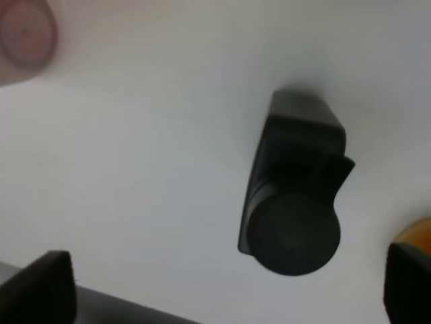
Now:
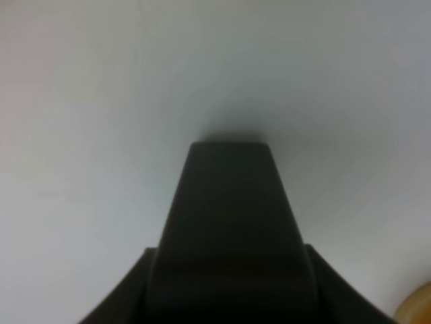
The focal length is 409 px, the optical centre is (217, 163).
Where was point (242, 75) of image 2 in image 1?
[302, 53]
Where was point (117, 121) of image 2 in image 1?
[213, 73]
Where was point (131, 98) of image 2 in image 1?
[225, 59]
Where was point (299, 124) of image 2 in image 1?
[335, 92]
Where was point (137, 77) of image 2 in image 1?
[232, 45]
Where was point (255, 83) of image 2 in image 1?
[310, 59]
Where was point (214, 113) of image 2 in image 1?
[278, 76]
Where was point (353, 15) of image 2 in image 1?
[382, 22]
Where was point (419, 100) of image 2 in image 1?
[420, 86]
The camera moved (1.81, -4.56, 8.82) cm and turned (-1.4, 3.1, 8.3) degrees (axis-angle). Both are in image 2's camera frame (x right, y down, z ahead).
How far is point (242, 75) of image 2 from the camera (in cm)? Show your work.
Same point in image 1: (302, 53)
Lens distortion: small
Corrected for the turn = (302, 53) rotated by (1.4, -3.1, -8.3) degrees = (262, 34)
Shift in y = 34 - 75 = -41 px
Pixels from centre = 34 - 163 = -129 px
Depth = (focal length · move down - pixels from centre · move ahead) / shift = (409 · (-4.56) - (-129) · 8.82) / (-41) = (-1865.04 - (-1137.78)) / (-41) = -727.26 / (-41) = 17.7 cm
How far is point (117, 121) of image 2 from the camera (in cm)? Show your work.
Same point in image 1: (213, 73)
Lens distortion: small
Corrected for the turn = (213, 73) rotated by (1.4, -3.1, -8.3) degrees = (177, 65)
Shift in x = 177 - 117 = 60 px
Pixels from centre = 177 - 217 = -40 px
Depth = (focal length · move right - pixels from centre · move ahead) / shift = (409 · 1.81 - (-40) · 8.82) / 60 = (740.29 - (-352.8)) / 60 = 1093.09 / 60 = 18.2 cm
